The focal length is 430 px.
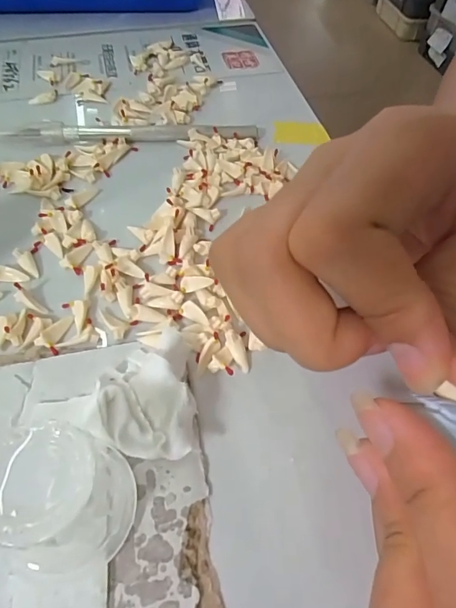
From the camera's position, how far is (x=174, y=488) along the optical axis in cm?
13.8

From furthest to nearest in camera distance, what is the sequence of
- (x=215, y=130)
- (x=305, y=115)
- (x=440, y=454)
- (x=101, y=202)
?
(x=305, y=115), (x=215, y=130), (x=101, y=202), (x=440, y=454)

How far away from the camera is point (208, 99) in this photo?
259 millimetres

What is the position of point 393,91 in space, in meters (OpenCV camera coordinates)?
(0.718, -0.934, 1.811)

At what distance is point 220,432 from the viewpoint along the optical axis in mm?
151

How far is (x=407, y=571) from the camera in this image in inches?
3.64

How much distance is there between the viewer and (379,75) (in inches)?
71.97

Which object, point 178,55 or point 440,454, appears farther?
point 178,55

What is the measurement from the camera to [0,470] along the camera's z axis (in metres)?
0.10

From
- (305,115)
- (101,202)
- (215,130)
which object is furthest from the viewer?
(305,115)

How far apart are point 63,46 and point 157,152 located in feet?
0.43

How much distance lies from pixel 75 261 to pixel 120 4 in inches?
9.16

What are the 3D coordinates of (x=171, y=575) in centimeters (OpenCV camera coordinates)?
(-1.6, 7.6, 12.6)

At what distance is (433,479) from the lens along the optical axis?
87mm

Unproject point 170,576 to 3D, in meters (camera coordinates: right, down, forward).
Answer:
(-0.016, 0.076, 0.126)

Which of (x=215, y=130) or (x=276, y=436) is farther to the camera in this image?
(x=215, y=130)

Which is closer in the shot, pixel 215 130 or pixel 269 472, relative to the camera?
pixel 269 472

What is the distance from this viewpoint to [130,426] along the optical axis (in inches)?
5.44

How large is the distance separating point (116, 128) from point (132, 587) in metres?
0.21

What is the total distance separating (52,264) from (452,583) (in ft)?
0.56

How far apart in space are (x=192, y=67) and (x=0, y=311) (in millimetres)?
203

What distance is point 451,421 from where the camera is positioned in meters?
0.10

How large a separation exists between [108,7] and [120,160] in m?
0.17
